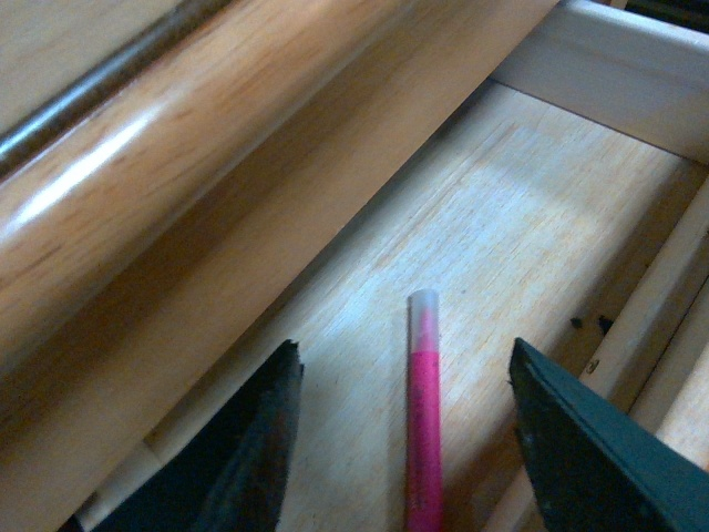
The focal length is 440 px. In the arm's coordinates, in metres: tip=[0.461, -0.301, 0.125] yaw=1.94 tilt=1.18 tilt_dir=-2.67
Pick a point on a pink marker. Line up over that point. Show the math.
Pink marker: pixel (423, 421)
Spot straight below the gripper: (432, 478)
Error right in the image ≈ -0.002 m
Error up in the image ≈ 0.025 m
Image right, in the arm's axes = (cos(yaw), sin(yaw)) = (cos(1.94), sin(1.94)) = (-0.361, 0.933)
Image up, in the arm's axes = (-sin(yaw), cos(yaw)) = (-0.933, -0.361)
Move = error right · image right + error up · image up = -0.002 · (-0.361, 0.933) + 0.025 · (-0.933, -0.361) = (-0.023, -0.011) m
Target = tip + move = (0.461, -0.301) + (-0.023, -0.011) = (0.438, -0.312) m
Length of the move = √((-0.023)² + (-0.011)²) = 0.025 m
Lined up already (within 0.02 m)? 0.025 ≥ 0.02, so no
